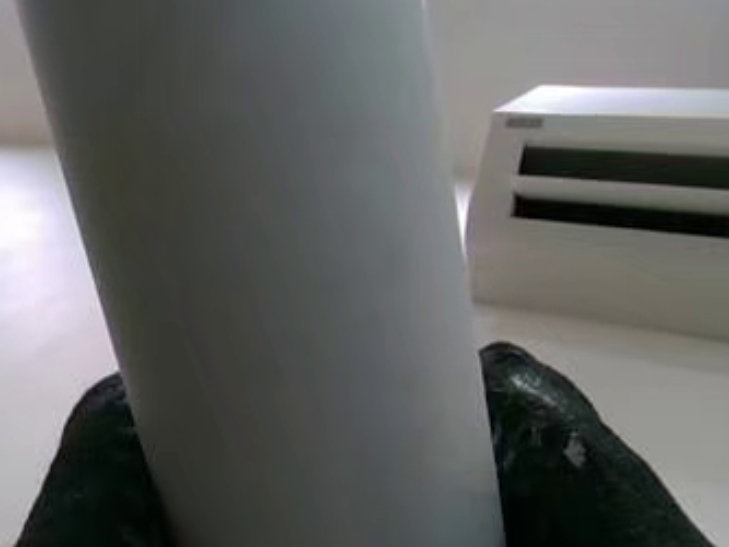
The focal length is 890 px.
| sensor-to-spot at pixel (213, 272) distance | 6.1 centimeters |
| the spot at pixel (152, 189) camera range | 6.1 centimeters |
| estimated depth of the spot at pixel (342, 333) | 6.2 centimeters |
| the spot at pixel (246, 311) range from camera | 6.1 centimeters |
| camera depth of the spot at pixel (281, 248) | 6.0 centimeters |
